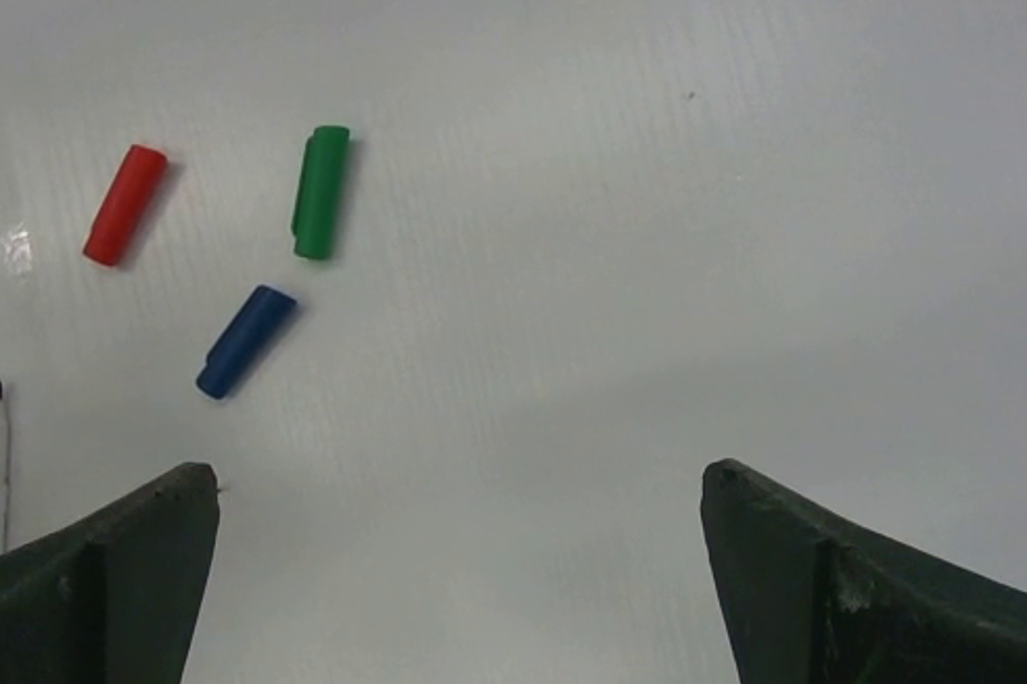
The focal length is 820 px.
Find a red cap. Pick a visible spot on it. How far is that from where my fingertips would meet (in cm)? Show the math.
Where the fingertips would meet: at (457, 481), depth ≈ 15.0 cm
Red cap: at (137, 183), depth ≈ 26.8 cm
Forward = object depth - fingertip depth = 26.8 - 15.0 = 11.8 cm
Right of the fingertips ≈ -10.6 cm
Down from the fingertips ≈ -8.5 cm
Straight-line distance = √(forward² + right² + down²) = √(11.8² + (-10.6)² + (-8.5)²) = 18.0 cm
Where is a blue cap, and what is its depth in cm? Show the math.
Location: (270, 308)
Opposite edges: (204, 392), (281, 293)
Size in pixels = √((281 - 204)² + (392 - 293)²) = 125 px
Physical size ≈ 4.1 cm
Distance = focal length · physical size / size in pixels = 820 · 4.1 / 125 = 26.9 cm
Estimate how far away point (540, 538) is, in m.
0.26
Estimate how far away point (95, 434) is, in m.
0.28
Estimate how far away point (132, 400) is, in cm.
27.7
